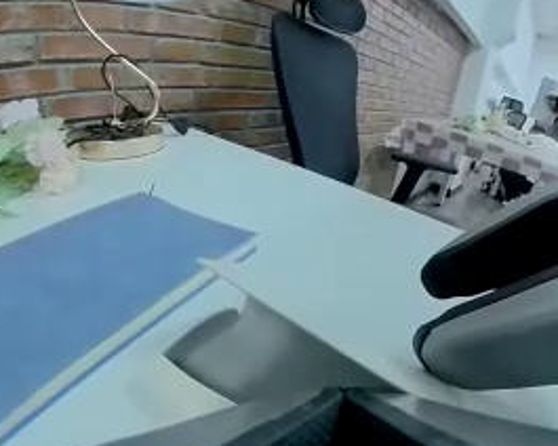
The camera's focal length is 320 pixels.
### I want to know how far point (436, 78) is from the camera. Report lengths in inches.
77.1 in

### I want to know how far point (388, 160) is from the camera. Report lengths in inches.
71.9 in

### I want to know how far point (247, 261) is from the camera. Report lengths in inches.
9.5 in

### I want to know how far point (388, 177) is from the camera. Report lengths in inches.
75.1 in

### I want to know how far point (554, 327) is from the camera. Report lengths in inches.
2.4 in

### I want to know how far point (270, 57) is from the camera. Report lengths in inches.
35.5 in

